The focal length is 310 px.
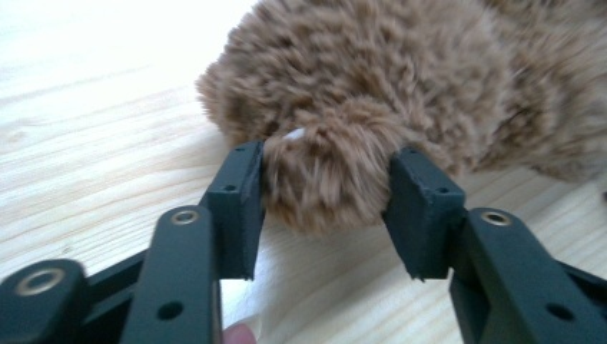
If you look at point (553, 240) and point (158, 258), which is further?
point (553, 240)

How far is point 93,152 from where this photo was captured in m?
0.193

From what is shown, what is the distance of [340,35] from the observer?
0.107 m

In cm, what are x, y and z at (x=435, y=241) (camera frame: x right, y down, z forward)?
(3.5, 1.8, 8.1)

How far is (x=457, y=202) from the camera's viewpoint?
0.078 metres

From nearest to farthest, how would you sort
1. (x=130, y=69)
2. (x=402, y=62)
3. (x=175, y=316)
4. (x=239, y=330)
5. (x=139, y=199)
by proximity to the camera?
(x=175, y=316) < (x=402, y=62) < (x=239, y=330) < (x=139, y=199) < (x=130, y=69)

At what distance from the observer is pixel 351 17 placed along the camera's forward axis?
0.105 m

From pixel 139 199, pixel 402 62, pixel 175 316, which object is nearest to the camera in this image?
pixel 175 316

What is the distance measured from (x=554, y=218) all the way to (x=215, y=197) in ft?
0.711

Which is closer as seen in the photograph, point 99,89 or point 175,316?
point 175,316

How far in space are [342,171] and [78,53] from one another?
250mm

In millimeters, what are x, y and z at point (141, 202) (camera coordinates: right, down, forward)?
(-93, 18, 178)

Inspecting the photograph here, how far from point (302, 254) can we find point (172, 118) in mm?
128

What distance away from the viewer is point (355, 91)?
0.108m

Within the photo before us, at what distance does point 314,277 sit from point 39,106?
0.214 metres

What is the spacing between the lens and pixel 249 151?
101mm

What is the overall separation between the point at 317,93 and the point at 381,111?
24 millimetres

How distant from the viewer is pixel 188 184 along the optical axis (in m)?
0.187

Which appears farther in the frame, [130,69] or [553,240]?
[130,69]

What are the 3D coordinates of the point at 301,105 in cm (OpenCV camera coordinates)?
(0.0, -2.4, 11.2)

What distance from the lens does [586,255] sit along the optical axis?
183 mm

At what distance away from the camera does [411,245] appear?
0.286 feet
